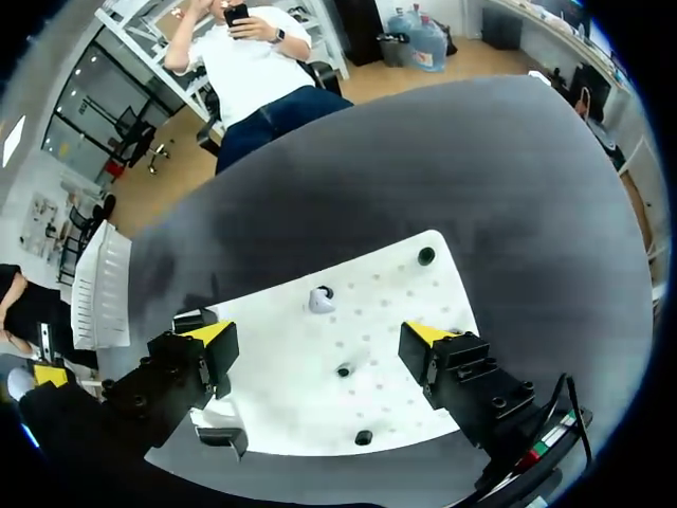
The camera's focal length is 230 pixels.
As the crow flies, the loose earbud at (318, 300) to the point at (151, 126) is 114.0 inches.
From the viewpoint of this photo, the loose earbud at (318, 300) is 5.3 inches away.
Seen from the camera, the point at (329, 266) lies at a depth of 7.2 inches.
Given the point at (151, 126) and the black peg at (344, 370), the farther one from the lens is the point at (151, 126).
